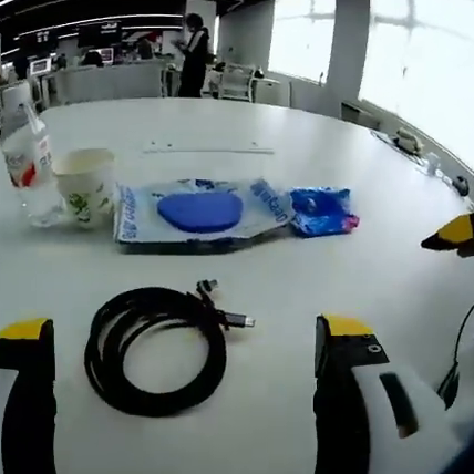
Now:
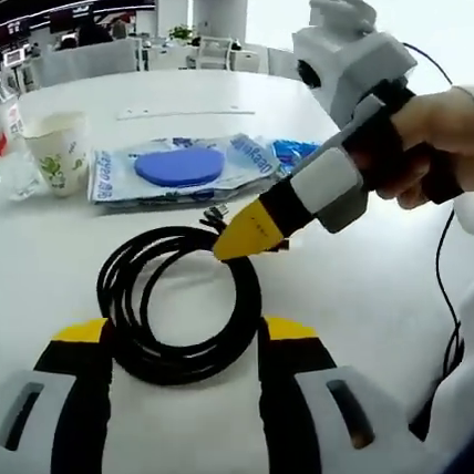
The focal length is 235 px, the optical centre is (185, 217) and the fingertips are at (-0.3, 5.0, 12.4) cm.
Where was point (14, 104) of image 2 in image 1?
[45, 136]
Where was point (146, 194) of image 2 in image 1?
[168, 238]
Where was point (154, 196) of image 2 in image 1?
[175, 241]
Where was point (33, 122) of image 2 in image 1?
[63, 158]
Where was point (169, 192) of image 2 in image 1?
[190, 238]
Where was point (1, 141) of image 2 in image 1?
[30, 171]
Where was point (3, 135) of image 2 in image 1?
[33, 166]
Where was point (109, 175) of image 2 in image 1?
[133, 215]
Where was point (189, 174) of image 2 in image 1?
[210, 221]
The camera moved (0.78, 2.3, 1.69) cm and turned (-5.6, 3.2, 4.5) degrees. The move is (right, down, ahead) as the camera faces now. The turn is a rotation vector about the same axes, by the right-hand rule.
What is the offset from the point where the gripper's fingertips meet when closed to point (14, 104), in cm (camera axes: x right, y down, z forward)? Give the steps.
Same point in image 1: (45, 136)
Lens distortion: too large to triangulate
Depth ≈ 17.8 cm
Right of the camera ≈ -18.1 cm
Down from the camera ≈ -12.1 cm
From the fingertips = (right, down, depth) - fingertips = (-18.1, -12.1, 17.8) - (-0.3, 5.0, 12.4) = (-17.8, -17.1, 5.4) cm
Between the fingers? no
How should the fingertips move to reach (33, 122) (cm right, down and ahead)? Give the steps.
Same point in image 1: (63, 158)
Lens distortion: too large to triangulate
Depth ≈ 20.8 cm
Right of the camera ≈ -17.1 cm
Down from the camera ≈ -10.8 cm
From the fingertips = (right, down, depth) - fingertips = (-17.1, -10.8, 20.8) - (-0.3, 5.0, 12.4) = (-16.8, -15.8, 8.4) cm
Between the fingers? no
